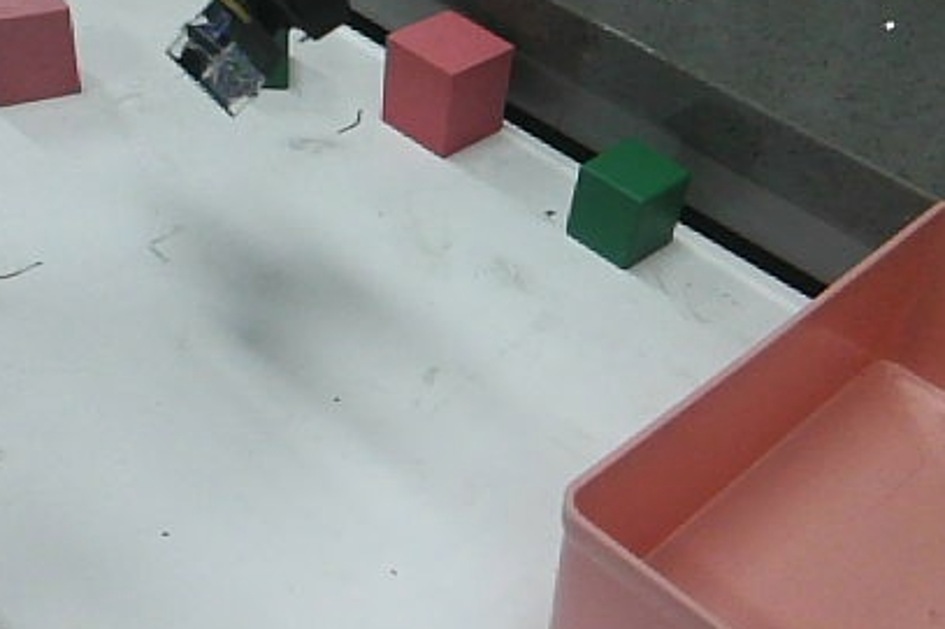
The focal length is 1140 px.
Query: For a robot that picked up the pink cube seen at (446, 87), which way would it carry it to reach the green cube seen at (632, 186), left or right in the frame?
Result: Right
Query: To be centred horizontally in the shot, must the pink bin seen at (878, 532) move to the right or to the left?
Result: Left
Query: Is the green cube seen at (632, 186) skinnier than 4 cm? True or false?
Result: False
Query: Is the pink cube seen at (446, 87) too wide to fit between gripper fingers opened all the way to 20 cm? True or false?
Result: False
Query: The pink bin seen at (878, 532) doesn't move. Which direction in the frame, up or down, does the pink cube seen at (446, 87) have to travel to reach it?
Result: Down
